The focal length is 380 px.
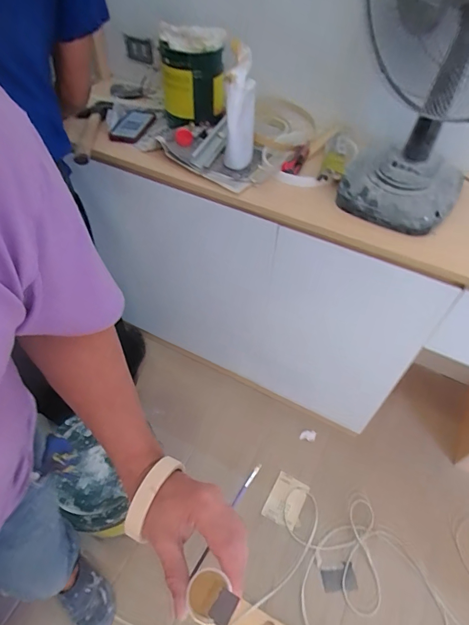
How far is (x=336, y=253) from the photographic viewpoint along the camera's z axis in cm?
85.1

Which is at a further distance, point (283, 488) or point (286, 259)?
point (283, 488)

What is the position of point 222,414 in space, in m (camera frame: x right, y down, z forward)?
(-0.047, 0.391, 1.453)

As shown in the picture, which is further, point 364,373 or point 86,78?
point 364,373

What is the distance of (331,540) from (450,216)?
3.285 feet

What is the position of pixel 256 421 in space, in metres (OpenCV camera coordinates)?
(0.085, 0.412, 1.435)

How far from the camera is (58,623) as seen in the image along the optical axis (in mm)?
1042

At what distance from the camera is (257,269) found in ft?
3.546

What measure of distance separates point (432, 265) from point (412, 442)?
2.933 feet

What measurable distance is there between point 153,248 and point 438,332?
34.16 inches

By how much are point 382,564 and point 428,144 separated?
1.184 metres

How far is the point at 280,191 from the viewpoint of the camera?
2.810ft

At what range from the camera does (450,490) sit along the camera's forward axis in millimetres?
1305

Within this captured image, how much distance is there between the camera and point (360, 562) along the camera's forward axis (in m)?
1.150

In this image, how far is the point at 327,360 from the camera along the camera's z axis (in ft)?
3.686

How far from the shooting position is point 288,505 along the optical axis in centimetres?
125.1

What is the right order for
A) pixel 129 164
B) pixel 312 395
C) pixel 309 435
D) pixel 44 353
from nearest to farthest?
1. pixel 44 353
2. pixel 129 164
3. pixel 312 395
4. pixel 309 435

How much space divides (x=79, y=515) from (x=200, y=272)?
73.6 centimetres

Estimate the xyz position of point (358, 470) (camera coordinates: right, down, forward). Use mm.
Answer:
(432, 549, 1319)

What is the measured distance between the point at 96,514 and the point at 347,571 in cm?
75.9

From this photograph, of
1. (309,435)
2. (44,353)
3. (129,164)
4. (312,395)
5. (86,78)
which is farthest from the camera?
(309,435)

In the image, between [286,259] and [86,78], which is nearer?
[86,78]

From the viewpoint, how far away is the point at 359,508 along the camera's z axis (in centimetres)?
124.2
